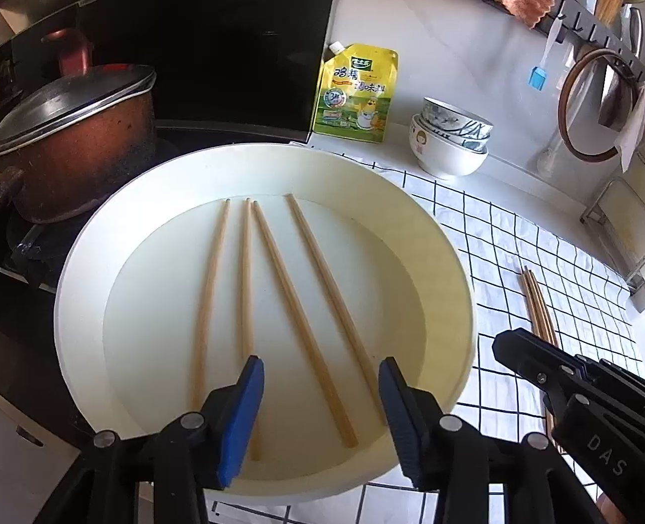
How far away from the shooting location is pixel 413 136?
17.32 inches

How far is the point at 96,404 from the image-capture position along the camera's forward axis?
0.398 ft

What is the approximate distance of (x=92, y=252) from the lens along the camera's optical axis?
0.182 metres

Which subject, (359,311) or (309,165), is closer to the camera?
(359,311)

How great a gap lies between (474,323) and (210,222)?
0.779 ft

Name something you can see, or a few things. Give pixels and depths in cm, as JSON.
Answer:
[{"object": "cream basin", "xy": [452, 262], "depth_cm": 22.0}]

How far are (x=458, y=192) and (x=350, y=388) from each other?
344 mm

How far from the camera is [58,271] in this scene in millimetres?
204

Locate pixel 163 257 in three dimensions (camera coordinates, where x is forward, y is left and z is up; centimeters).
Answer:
(23.9, 13.6, 0.6)

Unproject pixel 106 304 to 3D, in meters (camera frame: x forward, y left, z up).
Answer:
(0.198, 0.173, -0.030)

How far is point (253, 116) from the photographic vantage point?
1.497 feet

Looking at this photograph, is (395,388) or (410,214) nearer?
(395,388)

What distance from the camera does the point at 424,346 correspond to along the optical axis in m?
0.224

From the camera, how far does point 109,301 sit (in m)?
0.201

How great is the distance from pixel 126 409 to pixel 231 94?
461 mm

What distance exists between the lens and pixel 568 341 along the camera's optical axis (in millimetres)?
286

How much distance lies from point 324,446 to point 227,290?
5.33 inches

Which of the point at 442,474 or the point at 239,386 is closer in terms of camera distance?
the point at 442,474
